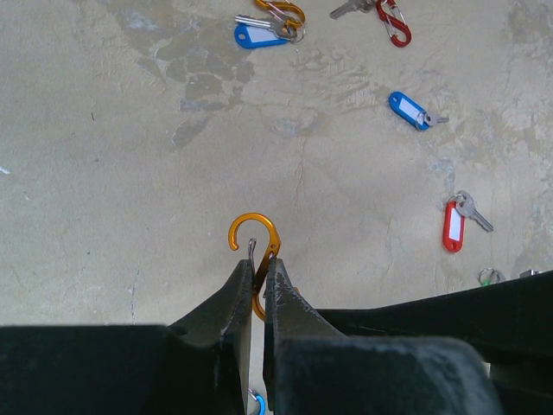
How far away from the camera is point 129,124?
0.771ft

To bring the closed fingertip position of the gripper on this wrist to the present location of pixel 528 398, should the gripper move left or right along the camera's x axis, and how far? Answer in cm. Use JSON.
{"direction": "right", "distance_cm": 6.3}

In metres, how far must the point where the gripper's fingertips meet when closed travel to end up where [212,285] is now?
0.103

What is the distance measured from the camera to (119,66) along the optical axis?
0.238m

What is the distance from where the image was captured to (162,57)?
24.8 cm

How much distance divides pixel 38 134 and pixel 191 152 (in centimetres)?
9.7

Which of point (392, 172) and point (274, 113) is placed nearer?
point (274, 113)

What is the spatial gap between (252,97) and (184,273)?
145 millimetres

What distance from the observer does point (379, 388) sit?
0.096 feet

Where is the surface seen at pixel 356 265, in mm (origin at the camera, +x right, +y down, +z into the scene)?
(62, 46, 277)

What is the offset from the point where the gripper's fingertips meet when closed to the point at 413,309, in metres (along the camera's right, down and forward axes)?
(0.050, 0.007, -0.042)

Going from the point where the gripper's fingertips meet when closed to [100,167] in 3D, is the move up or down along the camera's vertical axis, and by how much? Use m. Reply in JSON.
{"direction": "up", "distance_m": 0.054}

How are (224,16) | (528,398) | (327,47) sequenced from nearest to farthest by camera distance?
1. (528,398)
2. (224,16)
3. (327,47)

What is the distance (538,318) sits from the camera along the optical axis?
77mm

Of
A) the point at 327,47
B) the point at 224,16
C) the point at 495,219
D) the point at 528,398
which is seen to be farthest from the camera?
the point at 495,219

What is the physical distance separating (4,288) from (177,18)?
220mm

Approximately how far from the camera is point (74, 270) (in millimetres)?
213

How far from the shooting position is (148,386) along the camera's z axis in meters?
0.030

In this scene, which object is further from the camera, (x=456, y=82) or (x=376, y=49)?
(x=456, y=82)

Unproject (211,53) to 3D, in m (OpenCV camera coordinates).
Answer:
(-0.054, -0.123, 0.261)

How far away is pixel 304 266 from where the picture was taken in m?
0.263

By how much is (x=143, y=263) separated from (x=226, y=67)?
16.0 centimetres

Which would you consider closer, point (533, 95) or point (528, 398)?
point (528, 398)

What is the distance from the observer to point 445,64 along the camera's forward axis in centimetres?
33.7

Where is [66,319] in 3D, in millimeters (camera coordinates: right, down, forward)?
(-134, 68, 209)

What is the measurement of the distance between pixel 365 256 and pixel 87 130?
0.751 ft
